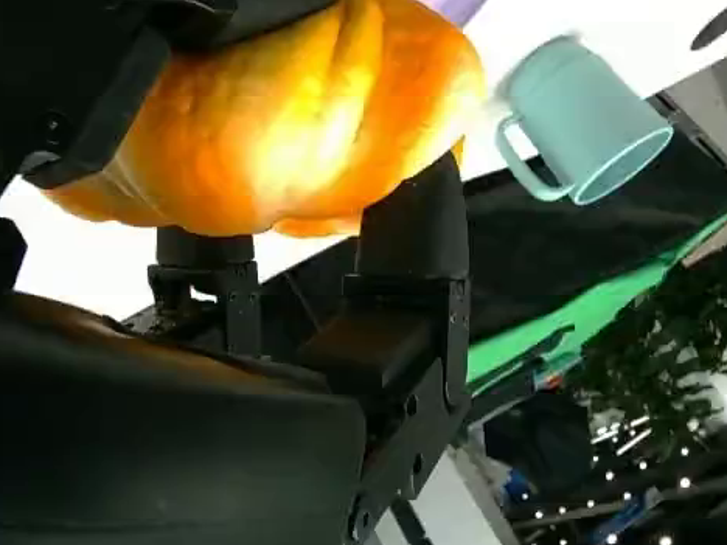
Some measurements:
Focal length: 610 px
The spot at pixel x=656, y=232 lies at roughly 86.6 cm from the camera.
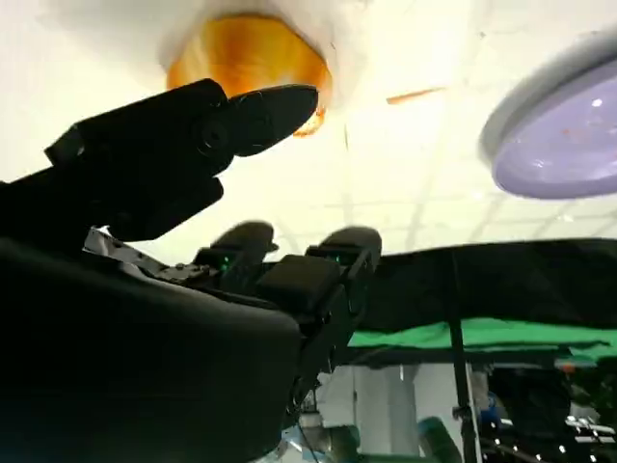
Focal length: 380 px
The green cloth screen @ x=483, y=336 lies at roughly 90.0 cm from the camera.
